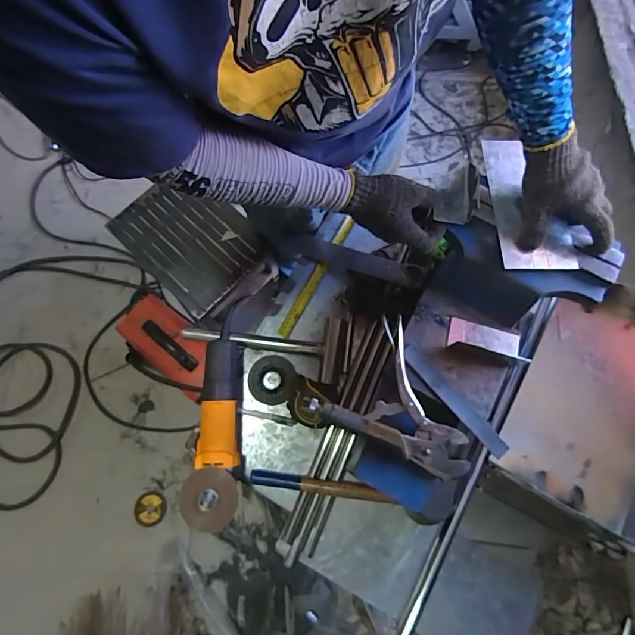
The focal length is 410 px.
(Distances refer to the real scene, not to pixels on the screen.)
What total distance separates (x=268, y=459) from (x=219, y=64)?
2.020 ft

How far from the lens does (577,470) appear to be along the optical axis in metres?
0.683

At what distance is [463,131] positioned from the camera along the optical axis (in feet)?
4.877

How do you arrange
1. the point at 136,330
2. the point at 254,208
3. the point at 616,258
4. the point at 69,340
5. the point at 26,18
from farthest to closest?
the point at 69,340
the point at 136,330
the point at 254,208
the point at 616,258
the point at 26,18

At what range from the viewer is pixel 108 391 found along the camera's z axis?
1.265 metres

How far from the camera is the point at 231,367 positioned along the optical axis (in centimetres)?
70.4

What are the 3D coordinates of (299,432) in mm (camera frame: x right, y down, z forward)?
(-32, 197, 733)

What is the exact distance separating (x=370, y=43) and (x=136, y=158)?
23.1cm

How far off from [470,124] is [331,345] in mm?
1221

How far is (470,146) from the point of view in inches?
57.52

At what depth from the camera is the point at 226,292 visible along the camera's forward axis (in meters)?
0.947

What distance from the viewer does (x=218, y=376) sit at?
0.697 m

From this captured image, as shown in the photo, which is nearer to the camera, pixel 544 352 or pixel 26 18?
pixel 26 18

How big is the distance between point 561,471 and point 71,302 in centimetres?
138.9

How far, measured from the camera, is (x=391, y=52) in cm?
34.2

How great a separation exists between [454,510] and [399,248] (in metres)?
0.456

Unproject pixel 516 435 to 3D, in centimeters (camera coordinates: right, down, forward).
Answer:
(34.2, 19.9, 72.4)

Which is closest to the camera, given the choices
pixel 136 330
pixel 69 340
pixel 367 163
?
pixel 367 163

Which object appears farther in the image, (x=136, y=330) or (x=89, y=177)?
(x=89, y=177)

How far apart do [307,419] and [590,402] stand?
0.483 metres

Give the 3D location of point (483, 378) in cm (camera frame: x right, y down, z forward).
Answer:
(23.3, 8.2, 58.1)

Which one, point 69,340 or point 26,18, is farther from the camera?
point 69,340

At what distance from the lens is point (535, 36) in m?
0.383
